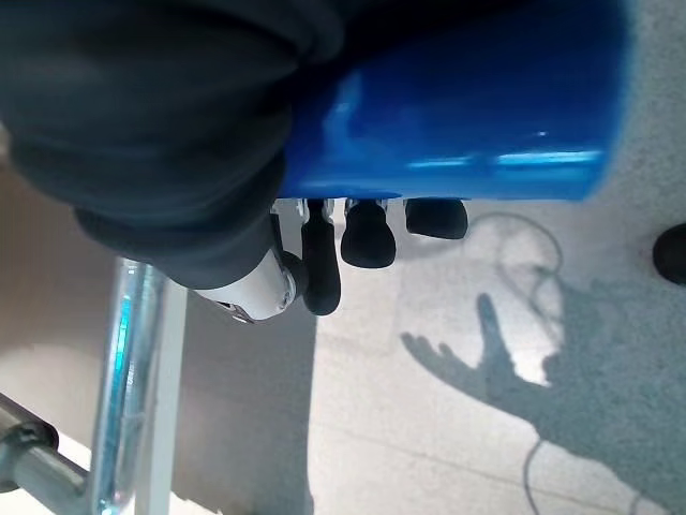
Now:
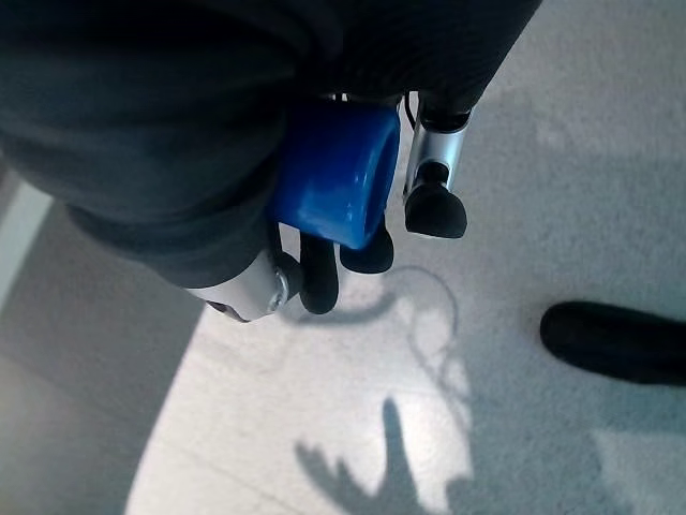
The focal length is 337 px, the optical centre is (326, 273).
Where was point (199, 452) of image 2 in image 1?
[350, 428]
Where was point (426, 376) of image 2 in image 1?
[540, 329]
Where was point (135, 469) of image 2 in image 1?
[304, 449]
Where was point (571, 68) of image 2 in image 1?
out of view
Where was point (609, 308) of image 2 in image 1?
out of view
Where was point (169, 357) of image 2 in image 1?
[303, 358]
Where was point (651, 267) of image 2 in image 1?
out of view
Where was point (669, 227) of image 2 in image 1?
out of view
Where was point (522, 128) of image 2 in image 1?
hidden
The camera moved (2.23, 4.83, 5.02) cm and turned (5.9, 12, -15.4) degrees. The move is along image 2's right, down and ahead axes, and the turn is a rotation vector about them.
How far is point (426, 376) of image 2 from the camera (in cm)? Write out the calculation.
In image 1: (540, 329)
Lens distortion: small
Without the rotation = (540, 329) rotated by (-5.9, -12, 15.4) degrees = (432, 401)
Shift in y = 401 − 376 = 25 px
Pixels from centre = 401 − 273 = 128 px
Depth = (focal length × move down − pixels from centre × move ahead) / shift = (337 × 4.83 − 128 × 5.02) / 25 = (1627.71 − 642.56) / 25 = 985.15 / 25 = 39.4 cm
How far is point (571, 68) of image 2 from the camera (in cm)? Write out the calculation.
In image 1: out of view, so can't triangulate
Depth by eye ≈ 43.0 cm
